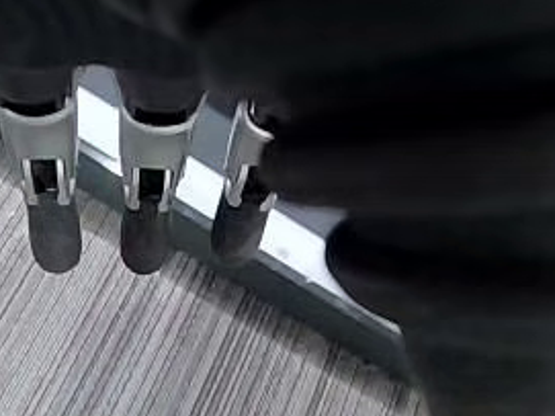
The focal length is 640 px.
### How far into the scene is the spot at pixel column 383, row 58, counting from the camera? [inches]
2.5in or so.

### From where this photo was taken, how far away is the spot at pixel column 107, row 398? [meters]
Depth: 0.546m.

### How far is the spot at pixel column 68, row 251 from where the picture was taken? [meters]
Roughly 0.190m.

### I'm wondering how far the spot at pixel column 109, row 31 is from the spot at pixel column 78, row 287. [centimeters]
Around 53.3cm.

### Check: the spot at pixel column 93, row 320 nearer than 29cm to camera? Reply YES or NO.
NO

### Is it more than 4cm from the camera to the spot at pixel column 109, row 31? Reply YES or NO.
YES

